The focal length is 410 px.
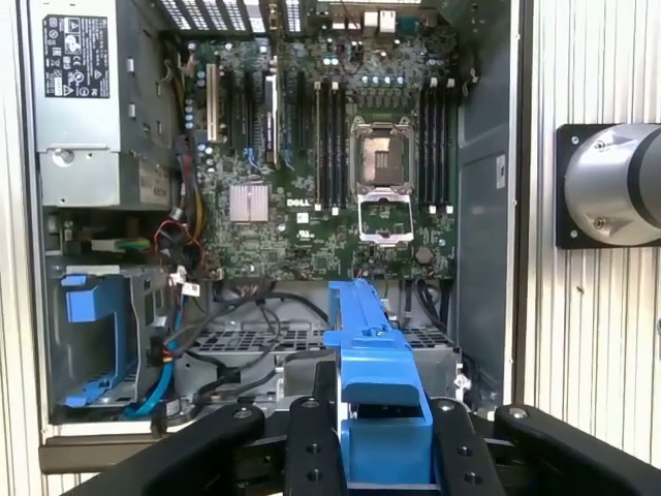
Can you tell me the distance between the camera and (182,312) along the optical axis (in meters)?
0.438

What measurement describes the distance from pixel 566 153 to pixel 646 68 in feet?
0.499

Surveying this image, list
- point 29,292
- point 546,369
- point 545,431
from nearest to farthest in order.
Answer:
point 545,431
point 29,292
point 546,369

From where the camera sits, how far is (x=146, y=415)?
346 millimetres

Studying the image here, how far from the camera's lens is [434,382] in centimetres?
42.2

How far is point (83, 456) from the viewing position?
13.21 inches

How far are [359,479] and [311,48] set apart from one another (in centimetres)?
48.3

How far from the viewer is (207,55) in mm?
473

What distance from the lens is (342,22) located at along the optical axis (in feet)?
1.520

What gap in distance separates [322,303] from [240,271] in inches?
4.27

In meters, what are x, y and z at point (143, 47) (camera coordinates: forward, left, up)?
(0.378, 0.175, 0.193)

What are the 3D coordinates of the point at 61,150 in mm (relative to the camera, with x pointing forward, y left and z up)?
(331, 219, 85)

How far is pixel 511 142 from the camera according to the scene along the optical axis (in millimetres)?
352

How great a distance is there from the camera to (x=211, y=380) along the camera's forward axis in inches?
16.28

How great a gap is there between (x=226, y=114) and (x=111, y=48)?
161 mm

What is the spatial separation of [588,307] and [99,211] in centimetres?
60.4

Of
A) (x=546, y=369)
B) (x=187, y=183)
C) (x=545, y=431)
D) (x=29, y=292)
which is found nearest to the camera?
(x=545, y=431)

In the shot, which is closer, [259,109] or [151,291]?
[151,291]

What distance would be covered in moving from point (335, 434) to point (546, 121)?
55.7cm

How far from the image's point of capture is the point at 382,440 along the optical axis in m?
0.099

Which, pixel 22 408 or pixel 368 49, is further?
pixel 368 49

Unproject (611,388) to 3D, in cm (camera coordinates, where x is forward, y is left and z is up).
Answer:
(55.3, -38.5, -18.3)

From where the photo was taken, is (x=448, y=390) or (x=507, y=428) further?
(x=448, y=390)
